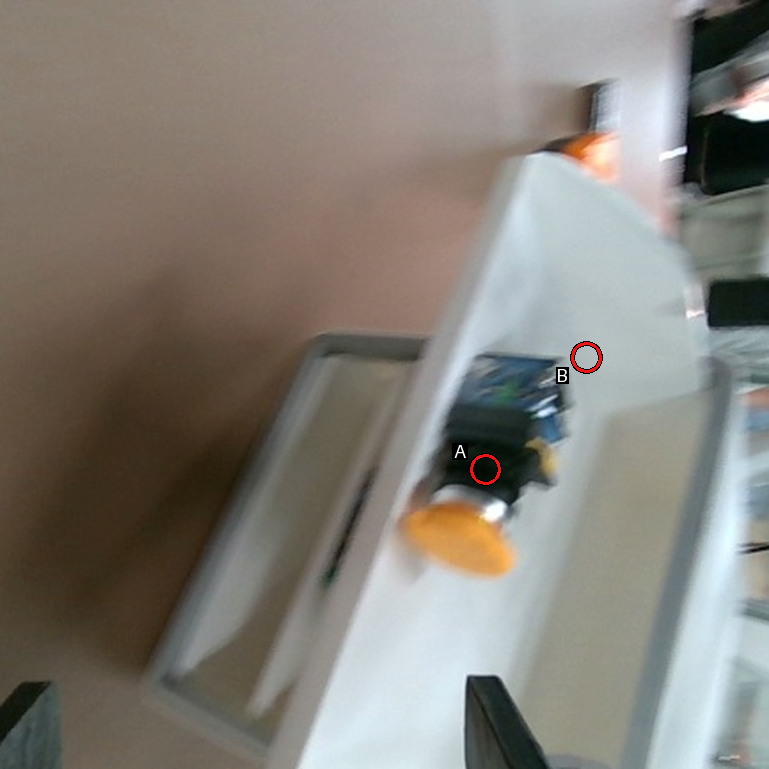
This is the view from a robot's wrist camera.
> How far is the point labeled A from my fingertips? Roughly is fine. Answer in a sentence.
I'd put it at 138 mm.
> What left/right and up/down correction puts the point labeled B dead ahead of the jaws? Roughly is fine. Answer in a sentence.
Jog 164 mm right and 85 mm up.
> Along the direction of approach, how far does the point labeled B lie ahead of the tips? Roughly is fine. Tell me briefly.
226 mm ahead.
